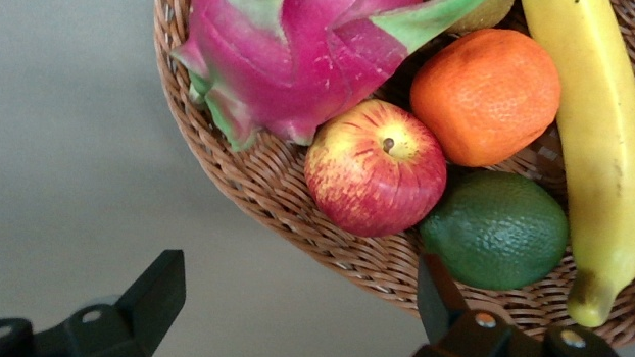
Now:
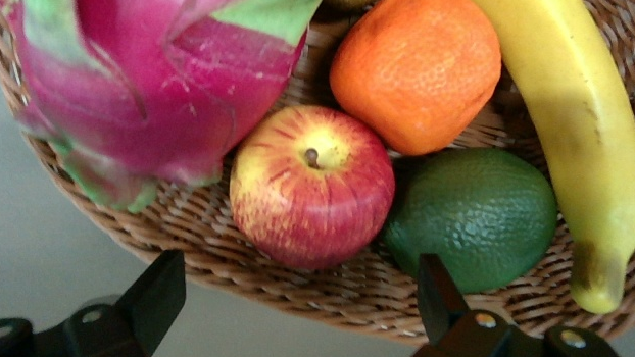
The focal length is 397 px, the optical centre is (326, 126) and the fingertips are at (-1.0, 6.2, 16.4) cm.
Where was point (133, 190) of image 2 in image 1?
[248, 133]
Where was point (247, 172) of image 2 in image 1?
[337, 143]
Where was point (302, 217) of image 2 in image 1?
[376, 190]
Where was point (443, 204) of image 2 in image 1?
[481, 210]
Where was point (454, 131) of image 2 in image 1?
[506, 154]
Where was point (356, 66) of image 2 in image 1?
[445, 82]
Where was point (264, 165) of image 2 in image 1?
[353, 141]
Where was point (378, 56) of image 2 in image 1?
[466, 79]
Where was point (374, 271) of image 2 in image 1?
[397, 252]
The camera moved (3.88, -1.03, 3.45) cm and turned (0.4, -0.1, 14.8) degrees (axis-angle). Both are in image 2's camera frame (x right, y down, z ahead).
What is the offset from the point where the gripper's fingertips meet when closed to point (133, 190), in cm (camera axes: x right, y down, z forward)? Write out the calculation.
In image 1: (248, 133)
Lens distortion: small
Corrected for the turn = (248, 133) rotated by (-0.4, 0.1, -14.8) degrees = (253, 155)
Shift in x = 253 - 133 = 120 px
Pixels from centre = 253 - 326 = -73 px
Depth = (focal length * move right - pixels from centre * move ahead) / shift = (397 * 3.88 - (-73) * 3.45) / 120 = (1540.36 - (-251.85)) / 120 = 1792.21 / 120 = 14.9 cm
Right of the camera = (x - centre x) * depth / focal length = (133 - 326) * 14.9 / 397 = -7.2 cm
Down from the camera = (y - centre y) * depth / focal length = (190 - 126) * 14.9 / 397 = 2.4 cm
Offset = (right, down, depth) - fingertips = (-7.2, 2.4, 14.9) - (-1.0, 6.2, 16.4) = (-6.2, -3.8, -1.5) cm
Would the fingertips close on that exact spot? no
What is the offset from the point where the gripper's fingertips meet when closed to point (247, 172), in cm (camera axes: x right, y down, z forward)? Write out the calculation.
In image 1: (337, 143)
Lens distortion: small
Corrected for the turn = (337, 143) rotated by (-0.4, 0.1, -14.8) degrees = (342, 142)
Shift in x = 342 - 247 = 95 px
Pixels from centre = 342 - 326 = 16 px
Depth = (focal length * move right - pixels from centre * move ahead) / shift = (397 * 3.88 - 16 * 3.45) / 95 = (1540.36 - 55.2) / 95 = 1485.16 / 95 = 15.6 cm
Right of the camera = (x - centre x) * depth / focal length = (247 - 326) * 15.6 / 397 = -3.1 cm
Down from the camera = (y - centre y) * depth / focal length = (172 - 126) * 15.6 / 397 = 1.8 cm
Offset = (right, down, depth) - fingertips = (-3.1, 1.8, 15.6) - (-1.0, 6.2, 16.4) = (-2.1, -4.4, -0.8) cm
Would the fingertips close on that exact spot? no
